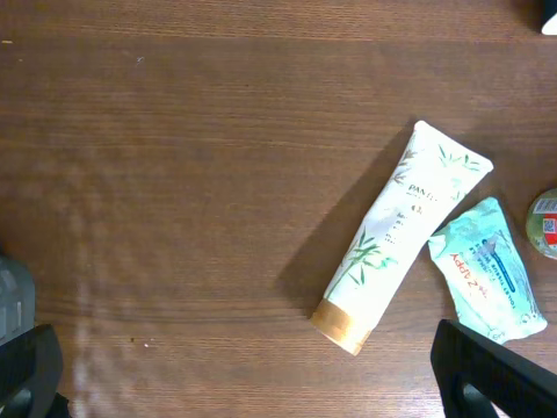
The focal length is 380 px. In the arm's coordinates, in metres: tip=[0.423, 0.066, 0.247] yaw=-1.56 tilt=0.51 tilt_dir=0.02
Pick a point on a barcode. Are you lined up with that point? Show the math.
Barcode: at (551, 204)
Where the gripper would land: (249, 260)
Offset right in the image ≈ 0.262 m
Offset up in the image ≈ 0.052 m
Image right, in the arm's axes = (cos(yaw), sin(yaw)) = (cos(-1.56), sin(-1.56)) = (0.011, -1.000)
Image up, in the arm's axes = (-sin(yaw), cos(yaw)) = (1.000, 0.011)
Move = offset right × image right + offset up × image up = 0.262 × (0.011, -1.000) + 0.052 × (1.000, 0.011) = (0.055, -0.261) m
New position = tip + move = (0.423, 0.066) + (0.055, -0.261) = (0.478, -0.195) m
Length of the move = √(0.055² + (-0.261)²) = 0.267 m
Lined up (within 0.02 m)? 0.267 ≥ 0.02, so no
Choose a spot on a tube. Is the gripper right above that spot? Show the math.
Tube: at (440, 170)
Where the gripper would land: (249, 260)
Offset right in the image ≈ 0.168 m
Offset up in the image ≈ 0.083 m
Image right, in the arm's axes = (cos(yaw), sin(yaw)) = (cos(-1.56), sin(-1.56)) = (0.011, -1.000)
Image up, in the arm's axes = (-sin(yaw), cos(yaw)) = (1.000, 0.011)
Move = offset right × image right + offset up × image up = 0.168 × (0.011, -1.000) + 0.083 × (1.000, 0.011) = (0.085, -0.167) m
New position = tip + move = (0.423, 0.066) + (0.085, -0.167) = (0.508, -0.101) m
Length of the move = √(0.085² + (-0.167)²) = 0.187 m
Lined up (within 0.02 m)? 0.187 ≥ 0.02, so no
